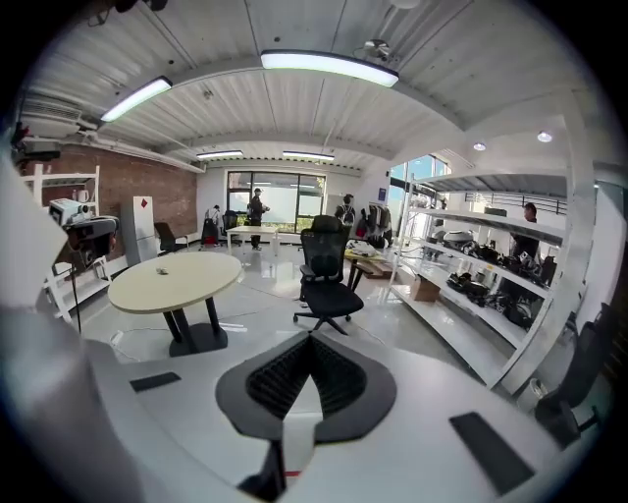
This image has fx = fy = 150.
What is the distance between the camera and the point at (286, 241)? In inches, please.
~225.2 in
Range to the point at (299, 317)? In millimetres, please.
~1856 mm
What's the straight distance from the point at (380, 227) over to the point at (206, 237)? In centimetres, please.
~675.8 cm
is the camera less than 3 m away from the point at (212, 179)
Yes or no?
No
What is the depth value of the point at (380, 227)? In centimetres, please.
~549.1 cm
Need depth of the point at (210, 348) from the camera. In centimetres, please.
~118.9 cm
